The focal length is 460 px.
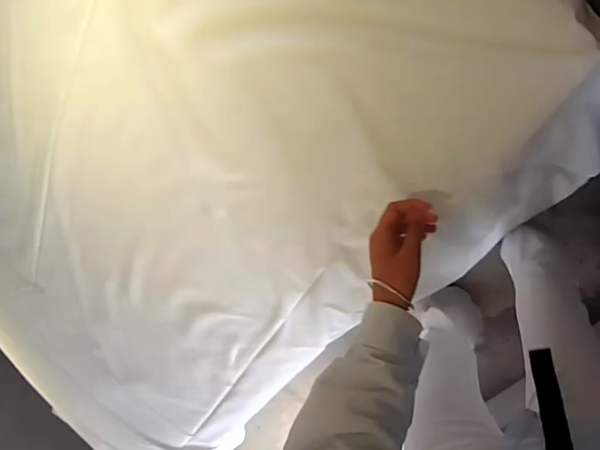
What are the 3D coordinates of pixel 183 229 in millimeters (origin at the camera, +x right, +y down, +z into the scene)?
(-191, 10, 732)

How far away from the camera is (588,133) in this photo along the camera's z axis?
66.5 cm

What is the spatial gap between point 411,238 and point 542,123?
20.3 cm

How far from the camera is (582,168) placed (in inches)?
29.05

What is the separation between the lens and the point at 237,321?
0.779 meters

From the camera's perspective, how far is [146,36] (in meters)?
0.617

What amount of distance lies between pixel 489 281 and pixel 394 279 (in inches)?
33.11

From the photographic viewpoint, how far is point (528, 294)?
0.692 m

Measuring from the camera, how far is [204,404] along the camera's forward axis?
0.957 meters

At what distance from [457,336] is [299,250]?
0.418m

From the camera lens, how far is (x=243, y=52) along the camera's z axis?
0.557 m

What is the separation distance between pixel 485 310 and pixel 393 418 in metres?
0.989

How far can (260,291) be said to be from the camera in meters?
0.728

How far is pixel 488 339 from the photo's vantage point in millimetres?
1348

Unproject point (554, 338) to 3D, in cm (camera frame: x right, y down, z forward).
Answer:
(35.8, 17.3, 57.9)

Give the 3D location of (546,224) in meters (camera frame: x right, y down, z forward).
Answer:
(0.515, 0.005, 0.870)
